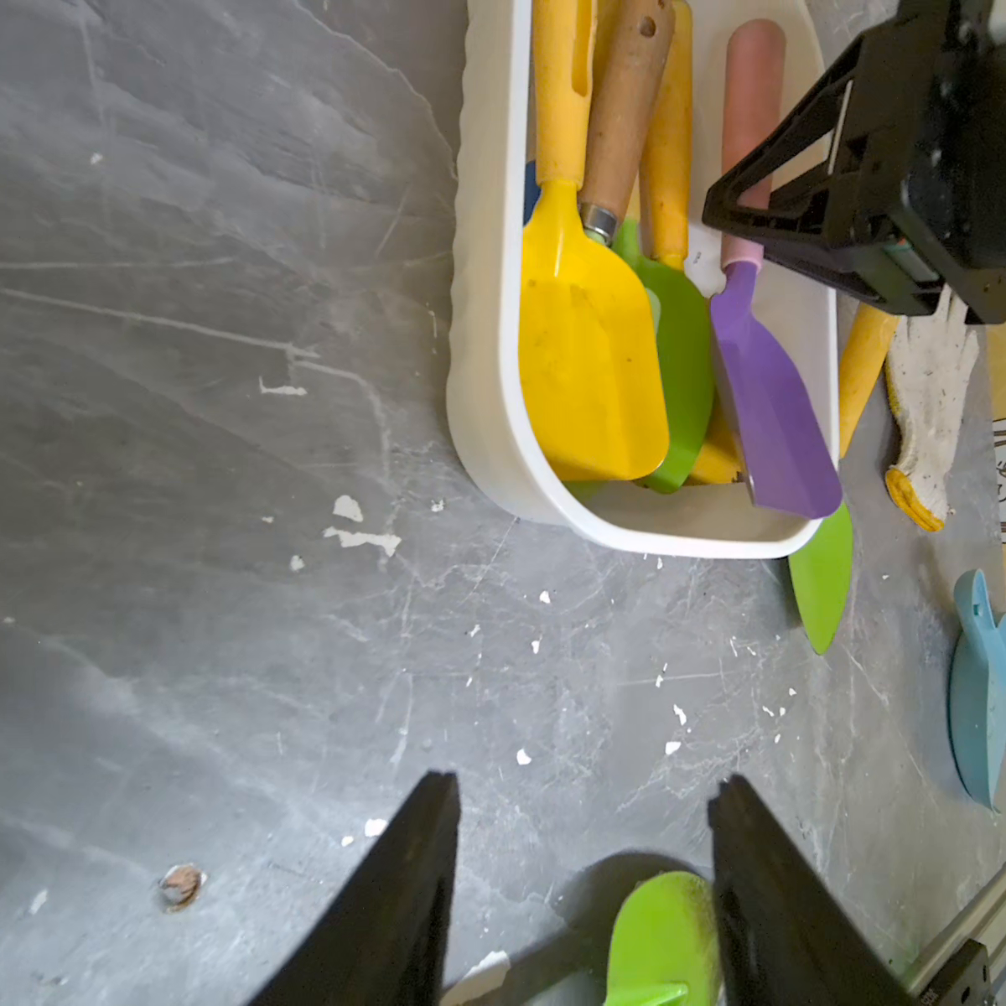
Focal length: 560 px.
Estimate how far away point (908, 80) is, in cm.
15.2
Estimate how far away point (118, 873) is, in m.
0.141
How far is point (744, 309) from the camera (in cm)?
23.8
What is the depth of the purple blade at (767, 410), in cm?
21.8
